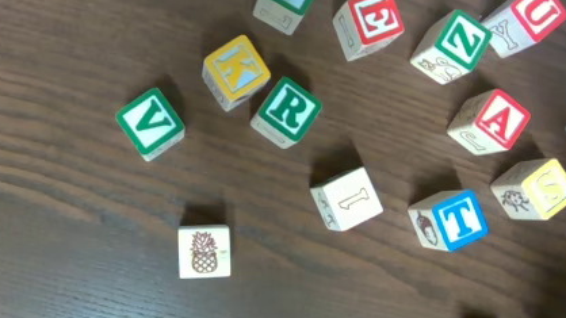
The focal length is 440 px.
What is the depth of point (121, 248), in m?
0.28
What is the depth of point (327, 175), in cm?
29.5
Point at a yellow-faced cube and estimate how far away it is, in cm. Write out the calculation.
Position in the image: (237, 75)
Edge pixels: (218, 48), (250, 96)
Apparent size = sqrt((250 - 218)**2 + (96 - 48)**2) = 58 px
Real size ~ 3.3 cm
Distance = focal length * real size / apparent size = 440 * 3.3 / 58 = 25.0 cm
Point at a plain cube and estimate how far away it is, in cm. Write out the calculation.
Position in the image: (345, 195)
Edge pixels: (321, 212), (373, 189)
Apparent size = sqrt((373 - 321)**2 + (212 - 189)**2) = 57 px
Real size ~ 3.4 cm
Distance = focal length * real size / apparent size = 440 * 3.4 / 57 = 26.2 cm
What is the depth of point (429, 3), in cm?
30.1
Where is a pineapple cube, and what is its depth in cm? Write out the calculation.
Position in the image: (205, 241)
Edge pixels: (205, 226), (205, 278)
Apparent size = 278 - 226 = 52 px
Real size ~ 3.0 cm
Distance = focal length * real size / apparent size = 440 * 3.0 / 52 = 25.4 cm
